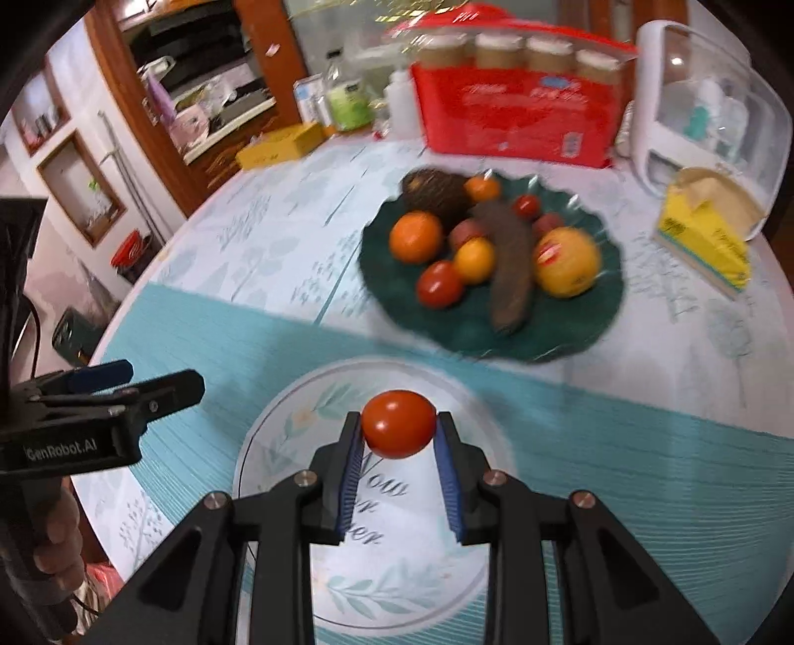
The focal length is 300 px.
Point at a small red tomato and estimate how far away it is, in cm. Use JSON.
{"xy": [398, 421], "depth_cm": 11.1}
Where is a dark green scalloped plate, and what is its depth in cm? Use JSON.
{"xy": [558, 328], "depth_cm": 20.0}
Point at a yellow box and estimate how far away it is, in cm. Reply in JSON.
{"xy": [288, 144], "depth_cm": 46.3}
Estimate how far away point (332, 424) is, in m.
0.207
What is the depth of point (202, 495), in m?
0.190
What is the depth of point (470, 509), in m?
0.070
